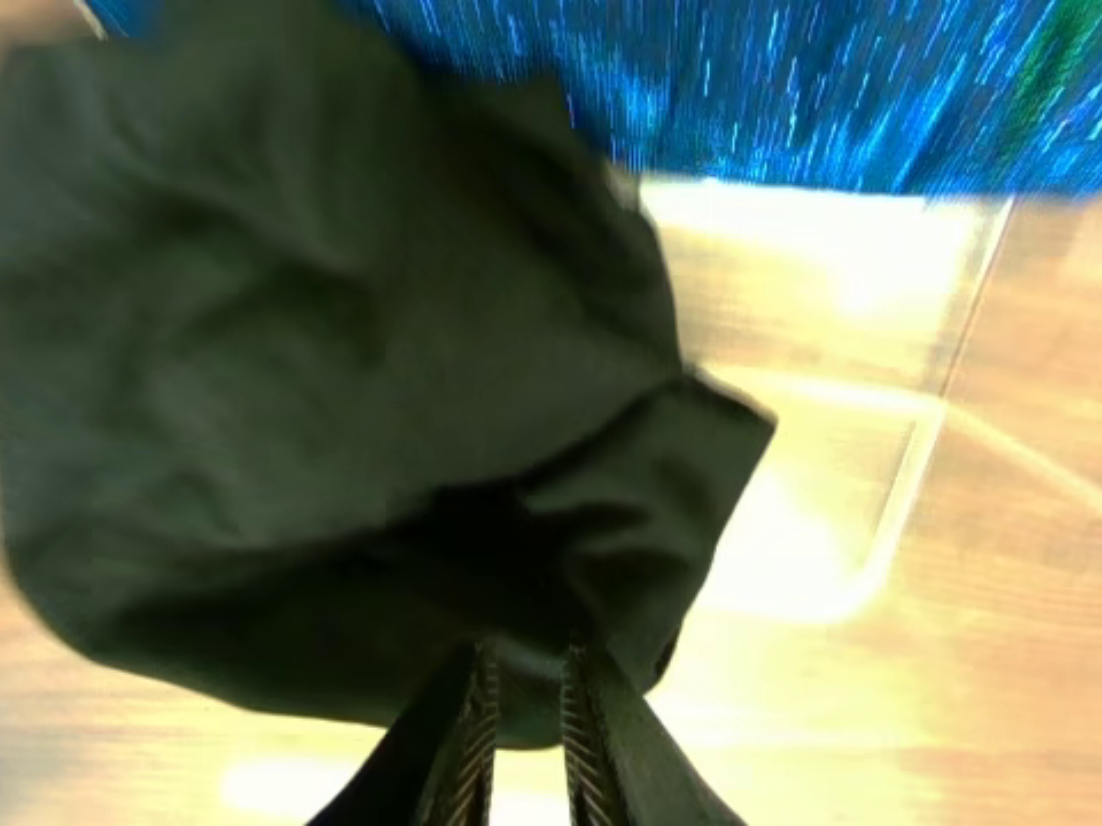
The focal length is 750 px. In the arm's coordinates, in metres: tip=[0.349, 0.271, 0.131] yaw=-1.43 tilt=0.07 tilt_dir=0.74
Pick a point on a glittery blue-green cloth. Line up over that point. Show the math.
Glittery blue-green cloth: at (857, 95)
Where the gripper would land: (543, 429)
Error right in the image ≈ 0.062 m
Error up in the image ≈ 0.073 m
Image right, in the arm's axes = (cos(yaw), sin(yaw)) = (cos(-1.43), sin(-1.43)) = (0.140, -0.990)
Image up, in the arm's axes = (-sin(yaw), cos(yaw)) = (0.990, 0.140)
Move = error right * image right + error up * image up = 0.062 * (0.140, -0.990) + 0.073 * (0.990, 0.140) = (0.081, -0.051) m
Target = tip + move = (0.349, 0.271) + (0.081, -0.051) = (0.430, 0.220) m
Distance to move = sqrt(0.081^2 + (-0.051)^2) = 0.096 m
Lined up already (within 0.02 m)? 0.096 >= 0.02, so no
